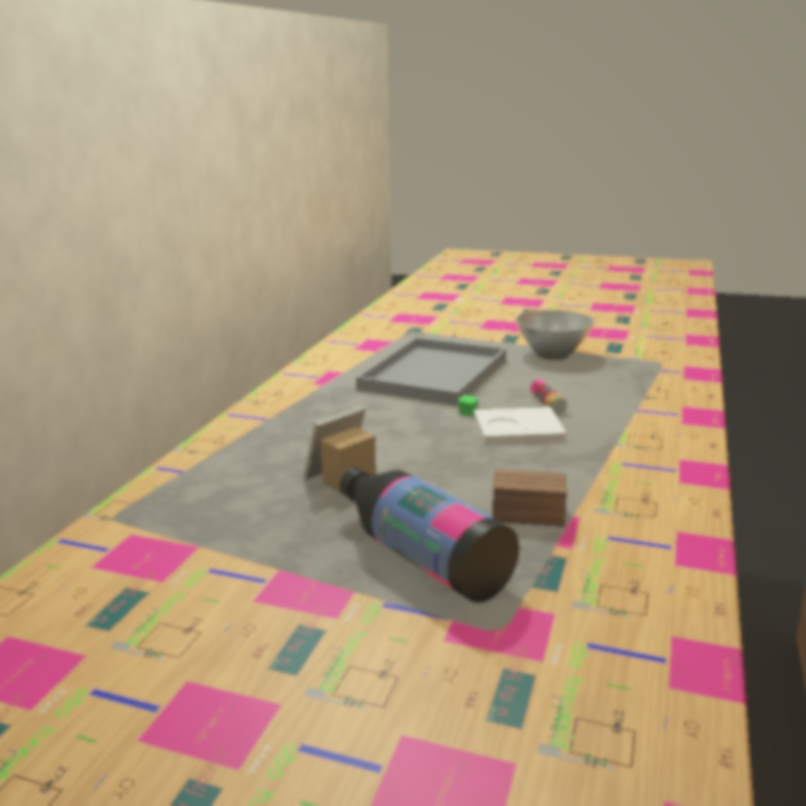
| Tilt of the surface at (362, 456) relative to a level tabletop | 90° |
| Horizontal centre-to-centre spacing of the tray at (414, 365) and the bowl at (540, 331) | 0.193 m |
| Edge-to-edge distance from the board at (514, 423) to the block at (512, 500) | 0.138 m |
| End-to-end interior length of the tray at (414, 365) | 0.187 m |
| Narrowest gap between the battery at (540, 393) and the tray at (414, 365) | 0.072 m |
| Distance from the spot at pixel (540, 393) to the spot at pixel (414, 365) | 0.211 m |
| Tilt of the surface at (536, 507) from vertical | 0° |
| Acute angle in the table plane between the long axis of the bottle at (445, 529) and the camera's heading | 40° |
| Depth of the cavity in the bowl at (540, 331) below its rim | 0.048 m |
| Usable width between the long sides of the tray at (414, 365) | 0.138 m |
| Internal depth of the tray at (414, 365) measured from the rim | 0.015 m |
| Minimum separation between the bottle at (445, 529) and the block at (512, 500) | 0.056 m |
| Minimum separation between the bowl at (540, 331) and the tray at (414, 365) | 0.030 m |
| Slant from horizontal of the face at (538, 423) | 1° |
